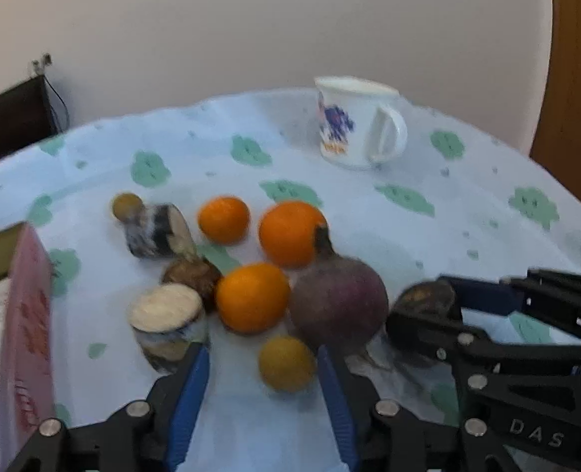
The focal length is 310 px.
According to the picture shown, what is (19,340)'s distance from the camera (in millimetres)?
102

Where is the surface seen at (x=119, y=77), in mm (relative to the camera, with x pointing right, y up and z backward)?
(-794, 799, -1168)

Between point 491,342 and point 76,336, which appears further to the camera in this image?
point 76,336

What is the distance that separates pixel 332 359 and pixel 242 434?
0.058 metres

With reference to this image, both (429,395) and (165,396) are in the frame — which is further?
(429,395)

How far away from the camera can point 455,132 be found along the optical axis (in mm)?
375

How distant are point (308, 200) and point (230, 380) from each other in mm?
182

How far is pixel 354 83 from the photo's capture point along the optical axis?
35.1 centimetres

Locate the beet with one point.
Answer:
[339,298]

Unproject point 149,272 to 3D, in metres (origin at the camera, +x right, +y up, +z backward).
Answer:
(-0.098, -0.024, -0.195)

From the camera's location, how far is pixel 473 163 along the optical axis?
0.335 metres

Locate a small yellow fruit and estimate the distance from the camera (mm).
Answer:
[287,364], 126 mm

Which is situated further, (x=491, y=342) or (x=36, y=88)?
(x=36, y=88)

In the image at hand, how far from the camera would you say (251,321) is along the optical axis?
148 mm

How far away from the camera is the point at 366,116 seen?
12.04 inches

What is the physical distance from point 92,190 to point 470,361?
36.1 cm

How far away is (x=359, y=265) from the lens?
0.467ft

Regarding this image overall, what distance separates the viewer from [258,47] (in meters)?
1.080

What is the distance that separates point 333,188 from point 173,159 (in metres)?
0.188
